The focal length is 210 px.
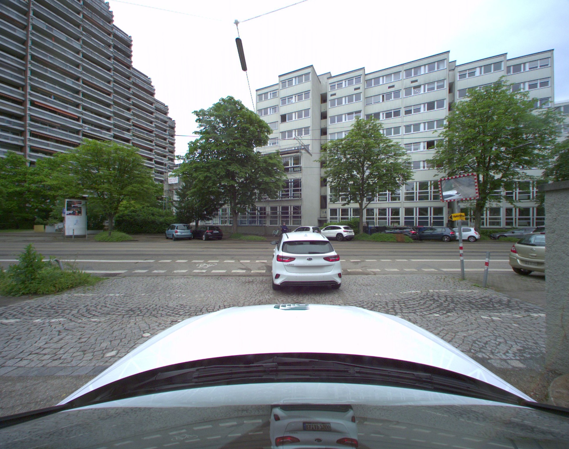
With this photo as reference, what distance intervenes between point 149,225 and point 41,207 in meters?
22.2

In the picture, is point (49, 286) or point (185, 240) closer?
point (49, 286)

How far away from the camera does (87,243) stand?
1760 cm

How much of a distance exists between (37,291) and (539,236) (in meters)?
9.11

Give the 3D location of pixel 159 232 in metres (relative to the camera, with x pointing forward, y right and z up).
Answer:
(26.59, -16.05, -1.11)

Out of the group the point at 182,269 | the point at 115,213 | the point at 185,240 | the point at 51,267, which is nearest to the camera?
the point at 51,267

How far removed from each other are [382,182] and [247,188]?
14.9 m

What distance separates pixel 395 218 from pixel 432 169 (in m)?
8.33

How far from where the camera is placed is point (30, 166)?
39.9m

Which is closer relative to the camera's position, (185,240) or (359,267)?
(359,267)

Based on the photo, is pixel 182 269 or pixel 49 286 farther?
pixel 182 269

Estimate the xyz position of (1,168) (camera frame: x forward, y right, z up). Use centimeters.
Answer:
(3109, -4185, 783)

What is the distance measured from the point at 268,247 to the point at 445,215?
28.0 meters

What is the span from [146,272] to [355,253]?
31.7 ft

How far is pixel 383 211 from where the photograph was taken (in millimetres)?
37596

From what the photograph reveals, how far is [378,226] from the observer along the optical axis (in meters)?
33.1

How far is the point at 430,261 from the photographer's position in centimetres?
945

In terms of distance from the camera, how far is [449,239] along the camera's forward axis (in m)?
20.6

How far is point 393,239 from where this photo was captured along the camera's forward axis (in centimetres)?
2014

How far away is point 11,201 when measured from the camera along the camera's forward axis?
3138 centimetres

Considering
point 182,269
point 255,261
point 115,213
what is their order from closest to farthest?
point 182,269
point 255,261
point 115,213

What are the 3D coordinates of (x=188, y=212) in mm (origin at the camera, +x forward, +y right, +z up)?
(25812, -12075, 1312)

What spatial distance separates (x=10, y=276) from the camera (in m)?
6.01
